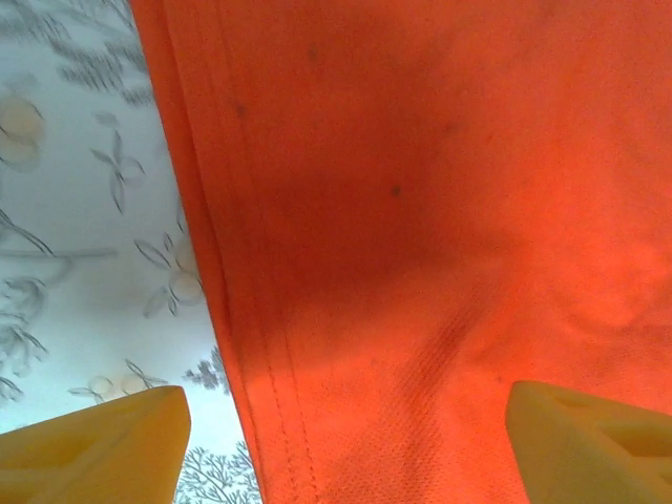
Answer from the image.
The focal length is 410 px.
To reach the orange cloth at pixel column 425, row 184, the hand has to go right.
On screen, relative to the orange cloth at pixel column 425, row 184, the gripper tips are lower.
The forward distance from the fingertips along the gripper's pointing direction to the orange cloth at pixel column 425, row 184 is 2.4 in.
